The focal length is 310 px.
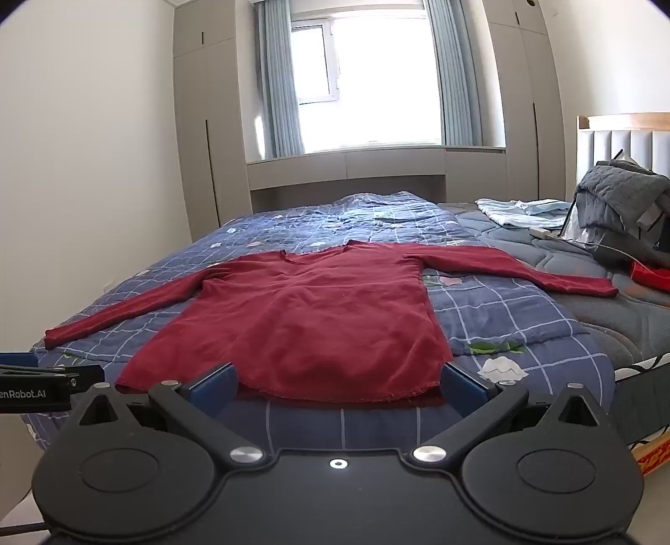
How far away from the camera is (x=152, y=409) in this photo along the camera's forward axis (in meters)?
0.074

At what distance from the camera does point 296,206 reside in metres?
2.338

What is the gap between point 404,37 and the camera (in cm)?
209.2

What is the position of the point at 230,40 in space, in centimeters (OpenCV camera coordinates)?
(-80.7, -184.6, 168.4)

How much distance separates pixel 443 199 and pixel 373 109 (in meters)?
1.057

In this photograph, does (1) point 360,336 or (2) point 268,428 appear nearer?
(2) point 268,428

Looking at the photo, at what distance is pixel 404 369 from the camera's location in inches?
11.14

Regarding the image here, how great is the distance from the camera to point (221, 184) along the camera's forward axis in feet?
6.911

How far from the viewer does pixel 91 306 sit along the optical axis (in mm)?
593

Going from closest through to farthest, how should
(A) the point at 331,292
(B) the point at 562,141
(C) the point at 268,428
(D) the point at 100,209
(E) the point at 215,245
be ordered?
(C) the point at 268,428
(A) the point at 331,292
(E) the point at 215,245
(D) the point at 100,209
(B) the point at 562,141

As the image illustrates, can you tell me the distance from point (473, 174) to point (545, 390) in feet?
6.806

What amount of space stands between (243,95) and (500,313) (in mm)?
2322

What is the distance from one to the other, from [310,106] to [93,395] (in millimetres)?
2870

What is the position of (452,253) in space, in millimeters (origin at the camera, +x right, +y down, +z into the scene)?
(226, -71, 596)

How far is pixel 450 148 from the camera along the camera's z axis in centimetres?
191.1

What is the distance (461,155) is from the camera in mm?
1919

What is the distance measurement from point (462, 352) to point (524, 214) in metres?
1.107

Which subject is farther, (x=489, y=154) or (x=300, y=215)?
(x=489, y=154)

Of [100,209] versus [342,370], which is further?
[100,209]

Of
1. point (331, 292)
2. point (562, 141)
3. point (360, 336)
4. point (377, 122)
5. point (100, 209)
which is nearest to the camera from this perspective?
point (360, 336)

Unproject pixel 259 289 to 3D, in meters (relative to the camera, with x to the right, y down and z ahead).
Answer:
(-0.143, 0.000, 0.552)

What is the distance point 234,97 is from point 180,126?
1.603ft

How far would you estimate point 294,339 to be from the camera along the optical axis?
34.0 centimetres
